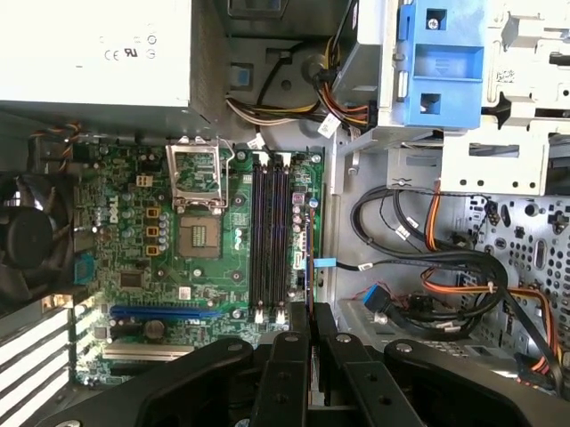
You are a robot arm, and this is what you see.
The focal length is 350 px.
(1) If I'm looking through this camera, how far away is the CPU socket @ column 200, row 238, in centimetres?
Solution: 34.4 centimetres
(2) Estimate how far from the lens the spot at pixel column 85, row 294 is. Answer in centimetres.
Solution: 34.5 centimetres
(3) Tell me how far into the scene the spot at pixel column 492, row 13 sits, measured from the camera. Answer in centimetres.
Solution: 19.0 centimetres
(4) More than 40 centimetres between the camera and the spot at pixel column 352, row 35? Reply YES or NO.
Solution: NO
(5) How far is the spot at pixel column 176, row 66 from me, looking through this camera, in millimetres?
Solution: 192 millimetres
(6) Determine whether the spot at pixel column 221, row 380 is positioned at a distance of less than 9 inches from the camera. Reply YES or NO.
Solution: YES
